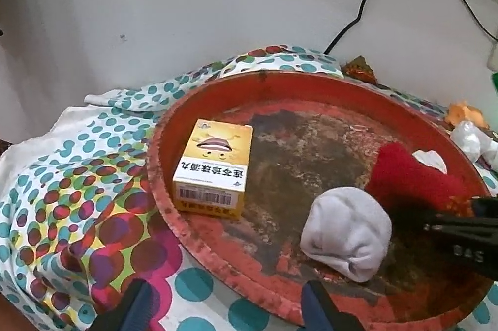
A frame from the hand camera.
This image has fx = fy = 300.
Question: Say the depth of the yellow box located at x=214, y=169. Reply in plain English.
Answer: The z-distance from the camera to the yellow box located at x=214, y=169 is 0.216 m.

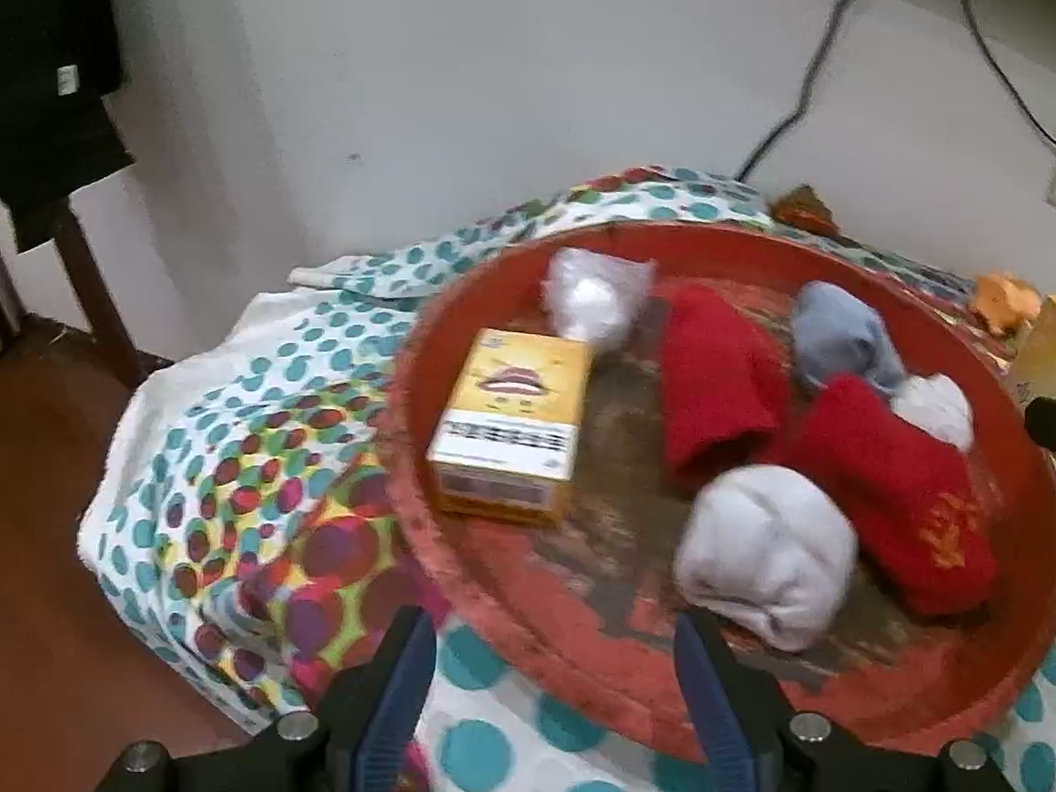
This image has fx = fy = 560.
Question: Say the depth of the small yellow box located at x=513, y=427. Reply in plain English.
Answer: The z-distance from the camera to the small yellow box located at x=513, y=427 is 0.210 m.

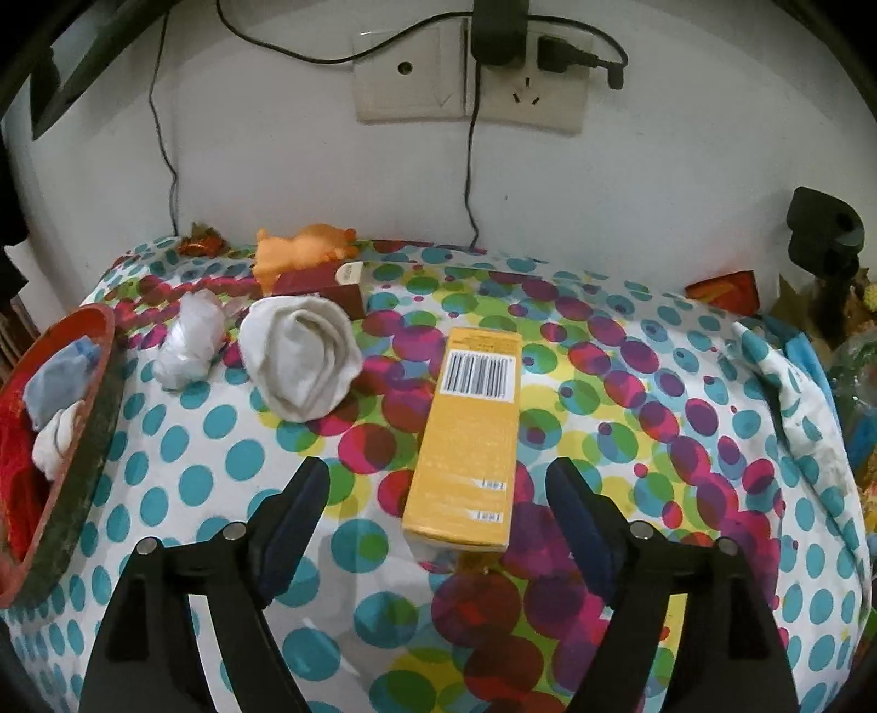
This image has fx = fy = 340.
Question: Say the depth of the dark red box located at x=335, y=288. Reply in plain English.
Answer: The z-distance from the camera to the dark red box located at x=335, y=288 is 0.200 m.

